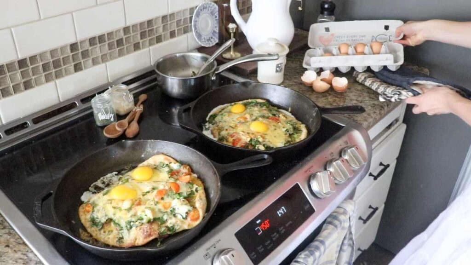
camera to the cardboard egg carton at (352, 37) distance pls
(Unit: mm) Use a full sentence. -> The camera sees the cardboard egg carton at (352, 37) at a depth of 1795 mm.
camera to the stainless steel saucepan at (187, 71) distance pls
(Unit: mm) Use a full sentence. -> The camera sees the stainless steel saucepan at (187, 71) at a depth of 1645 mm.
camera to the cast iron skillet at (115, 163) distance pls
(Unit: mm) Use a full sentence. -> The camera sees the cast iron skillet at (115, 163) at a depth of 1302 mm.
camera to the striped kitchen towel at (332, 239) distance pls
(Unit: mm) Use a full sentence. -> The camera sees the striped kitchen towel at (332, 239) at a depth of 1388 mm.
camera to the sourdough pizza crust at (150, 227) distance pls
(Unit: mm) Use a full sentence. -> The camera sees the sourdough pizza crust at (150, 227) at a depth of 1139 mm.
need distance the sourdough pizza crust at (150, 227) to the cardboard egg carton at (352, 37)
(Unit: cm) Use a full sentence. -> Measured in 3D, the distance from the sourdough pizza crust at (150, 227) to the cardboard egg carton at (352, 37) is 93.0 cm.
